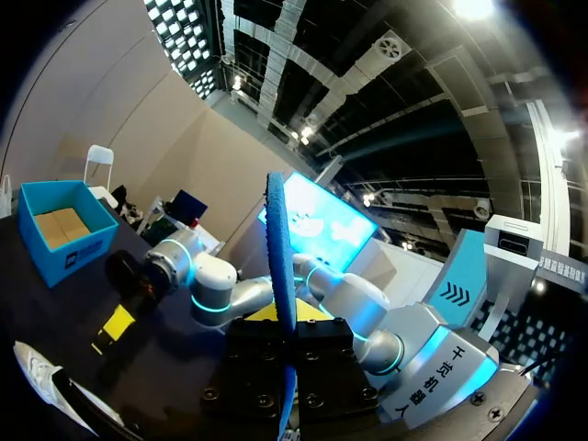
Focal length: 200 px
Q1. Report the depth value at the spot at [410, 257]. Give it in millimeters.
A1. 2722mm

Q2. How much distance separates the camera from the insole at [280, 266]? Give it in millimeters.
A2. 75mm

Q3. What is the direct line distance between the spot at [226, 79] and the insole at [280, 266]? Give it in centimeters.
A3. 919.2cm

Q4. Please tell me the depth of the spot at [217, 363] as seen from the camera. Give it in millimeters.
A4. 530mm

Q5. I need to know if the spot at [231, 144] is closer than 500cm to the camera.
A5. yes

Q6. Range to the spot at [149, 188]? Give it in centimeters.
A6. 205.7cm

